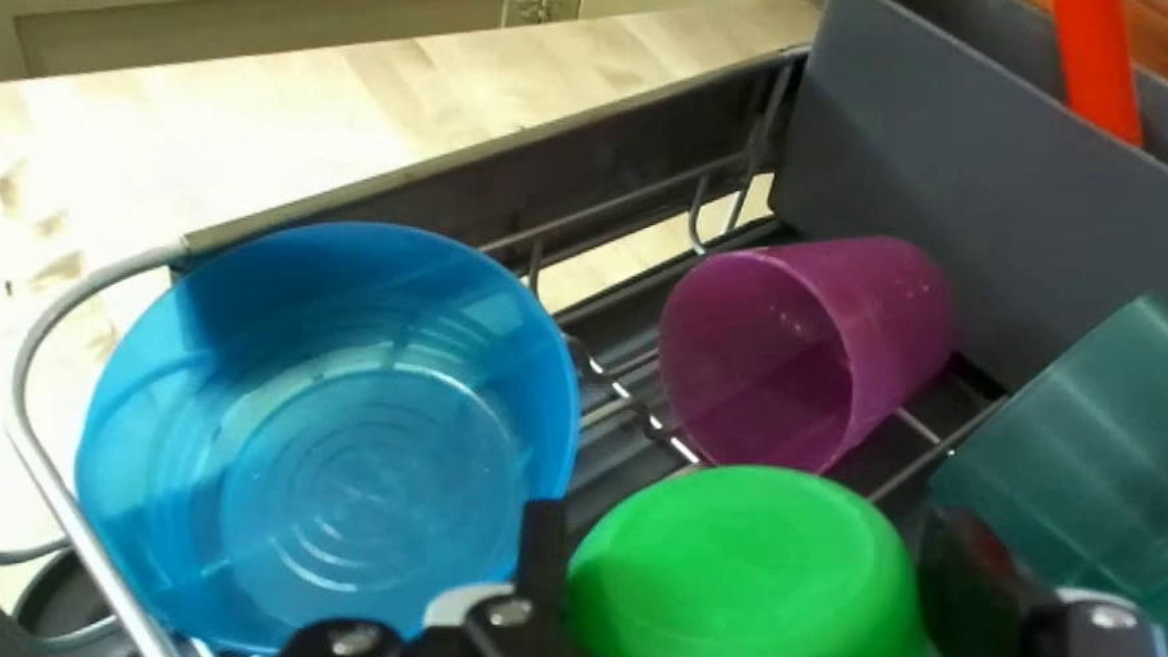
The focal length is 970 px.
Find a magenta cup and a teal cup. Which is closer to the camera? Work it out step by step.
Magenta cup: pixel (795, 399), depth ≈ 35.3 cm
Teal cup: pixel (1147, 485), depth ≈ 25.9 cm
Compare the depths: 25.9 < 35.3
Closer: teal cup
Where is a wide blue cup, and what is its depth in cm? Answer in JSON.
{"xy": [329, 436], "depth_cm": 28.9}
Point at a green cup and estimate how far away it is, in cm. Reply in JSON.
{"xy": [742, 575], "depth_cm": 15.2}
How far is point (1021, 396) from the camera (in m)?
0.267
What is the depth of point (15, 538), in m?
0.319
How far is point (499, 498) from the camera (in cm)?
27.7
